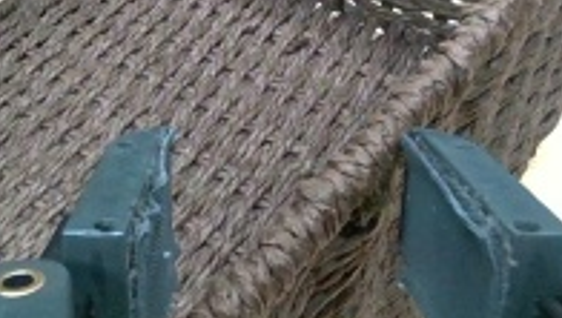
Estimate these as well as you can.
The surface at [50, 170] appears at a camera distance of 0.239 meters.
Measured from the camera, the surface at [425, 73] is 0.112 meters away.
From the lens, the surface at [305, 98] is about 0.267 meters away.
